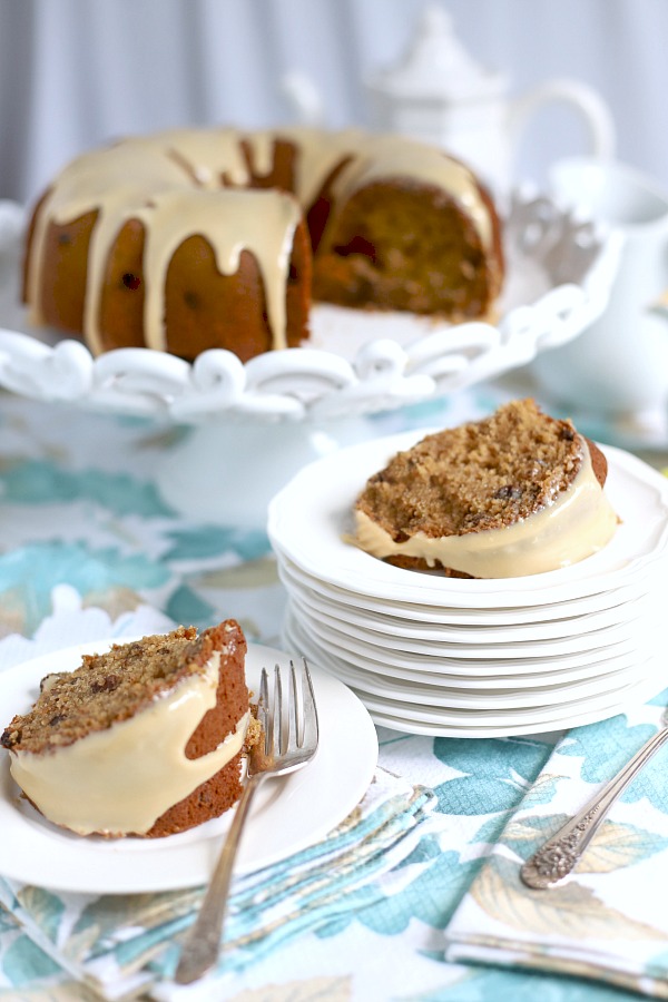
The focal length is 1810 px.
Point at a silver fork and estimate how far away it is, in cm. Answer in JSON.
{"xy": [261, 765], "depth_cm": 71.2}
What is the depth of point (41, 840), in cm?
67.8
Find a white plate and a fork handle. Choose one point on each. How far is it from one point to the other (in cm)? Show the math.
White plate: pixel (459, 614), depth ≈ 74.5 cm
Fork handle: pixel (216, 897), depth ≈ 64.8 cm
Difference in the image plane ≈ 13.3 cm
Depth difference = 74.5 - 64.8 = 9.7 cm
Total distance = sqrt(difference in the image plane^2 + depth difference^2) = sqrt(13.3^2 + 9.7^2) = 16.5 cm
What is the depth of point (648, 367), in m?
1.105
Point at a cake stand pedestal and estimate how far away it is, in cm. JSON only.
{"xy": [246, 465], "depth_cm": 102.3}
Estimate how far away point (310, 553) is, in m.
0.778
